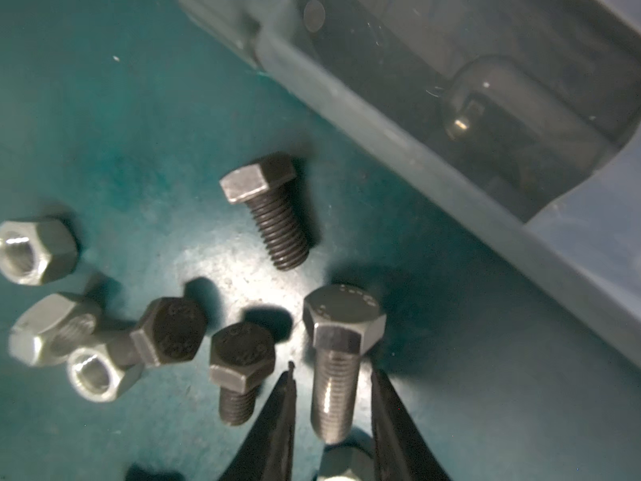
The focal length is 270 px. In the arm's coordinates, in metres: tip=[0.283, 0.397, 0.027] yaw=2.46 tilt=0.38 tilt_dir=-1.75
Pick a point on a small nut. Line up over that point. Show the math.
Small nut: at (35, 253)
Where the gripper would land: (327, 385)
Error right in the picture ≈ -0.116 m
Error up in the picture ≈ 0.041 m
Picture right, in the arm's axes = (cos(yaw), sin(yaw)) = (cos(2.46), sin(2.46)) = (-0.777, 0.630)
Picture up, in the arm's axes = (-sin(yaw), cos(yaw)) = (-0.630, -0.777)
Move = error right × picture right + error up × picture up = -0.116 × (-0.777, 0.630) + 0.041 × (-0.630, -0.777) = (0.064, -0.105) m
Target = tip + move = (0.283, 0.397) + (0.064, -0.105) = (0.347, 0.292) m
Distance to move = √(0.064² + (-0.105)²) = 0.123 m
Lined up to begin with (within 0.02 m)? 0.123 ≥ 0.02, so no
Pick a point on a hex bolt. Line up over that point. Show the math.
Hex bolt: at (344, 316)
Where the gripper would land: (327, 385)
Error right in the picture ≈ 0.007 m
Error up in the picture ≈ 0.028 m
Picture right, in the arm's axes = (cos(yaw), sin(yaw)) = (cos(2.46), sin(2.46)) = (-0.777, 0.630)
Picture up, in the arm's axes = (-sin(yaw), cos(yaw)) = (-0.630, -0.777)
Move = error right × picture right + error up × picture up = 0.007 × (-0.777, 0.630) + 0.028 × (-0.630, -0.777) = (-0.023, -0.017) m
Target = tip + move = (0.283, 0.397) + (-0.023, -0.017) = (0.260, 0.380) m
Distance to move = √((-0.023)² + (-0.017)²) = 0.029 m
Lined up to begin with (within 0.02 m)? 0.029 ≥ 0.02, so no
